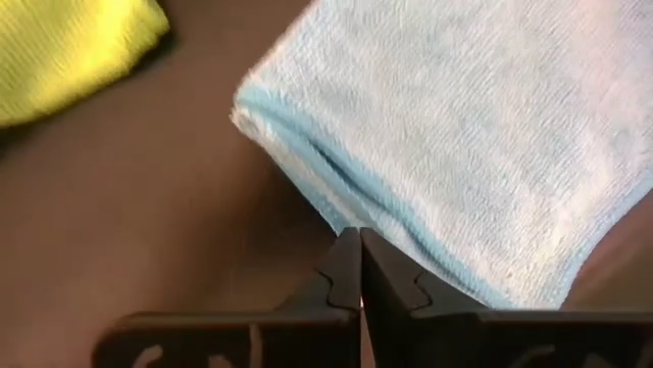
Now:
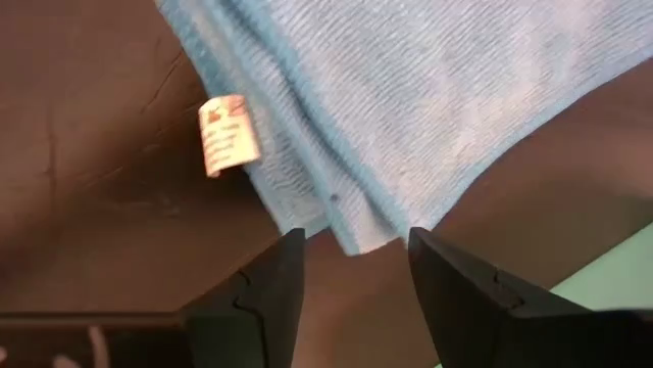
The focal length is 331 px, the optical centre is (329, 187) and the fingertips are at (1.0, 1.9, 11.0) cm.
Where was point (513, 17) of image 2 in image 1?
[575, 131]
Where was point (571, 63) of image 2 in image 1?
[642, 149]
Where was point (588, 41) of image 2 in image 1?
[651, 127]
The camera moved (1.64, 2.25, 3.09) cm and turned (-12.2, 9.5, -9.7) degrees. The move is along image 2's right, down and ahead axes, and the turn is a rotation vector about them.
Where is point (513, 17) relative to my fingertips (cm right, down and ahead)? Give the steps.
Match in image 1: (575, 131)
Lens distortion: small
Corrected for the turn = (575, 131) rotated by (12.2, -9.5, 9.7) degrees = (518, 101)
Disparity in y = 101 - 17 = 84 px
Pixels from centre = 101 - 187 = -86 px
Depth = (focal length × move down - pixels from centre × move ahead) / disparity = (331 × 2.25 - (-86) × 3.09) / 84 = (744.75 - (-265.74)) / 84 = 1010.49 / 84 = 12.0 cm
Right of the camera = (x - centre x) × depth / focal length = (513 - 329) × 12.0 / 331 = 6.7 cm
Down from the camera = (y - centre y) × depth / focal length = (17 - 187) × 12.0 / 331 = -6.2 cm
From the fingertips = (right, down, depth) - fingertips = (6.7, -6.2, 12.0) - (1.0, 1.9, 11.0) = (5.7, -8.1, 1.0) cm
If I closed now, would that point be between the fingertips? no
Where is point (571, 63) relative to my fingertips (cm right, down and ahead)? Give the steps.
Match in image 1: (642, 149)
Lens distortion: small
Corrected for the turn = (642, 149) rotated by (12.2, -9.5, 9.7) degrees = (566, 130)
Disparity in y = 130 - 63 = 67 px
Pixels from centre = 130 - 187 = -57 px
Depth = (focal length × move down - pixels from centre × move ahead) / disparity = (331 × 2.25 - (-57) × 3.09) / 67 = (744.75 - (-176.13)) / 67 = 920.88 / 67 = 13.7 cm
Right of the camera ≈ 10.2 cm
Down from the camera ≈ -5.2 cm
From the fingertips = (right, down, depth) - fingertips = (10.2, -5.2, 13.7) - (1.0, 1.9, 11.0) = (9.2, -7.1, 2.7) cm
If I closed now, would that point be between the fingertips? no
